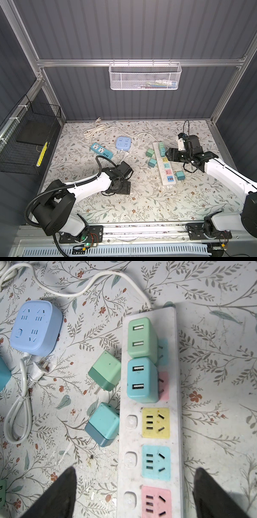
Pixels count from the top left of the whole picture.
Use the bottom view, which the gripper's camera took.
Operator: How much distance separates the camera from the blue plug located at (140, 380)? I need it in inches. Digits only.
Robot: 6.5
Operator: From where this photo was taken, how far away is the white power strip located at (152, 418)? I need it in inches. Digits only.
Robot: 7.9
Operator: What is the depth value of the green plug located at (140, 337)? I need it in inches. Digits only.
Robot: 6.8
Operator: Which is the more faraway one, point (167, 502) or point (37, 436)?
Robot: point (37, 436)
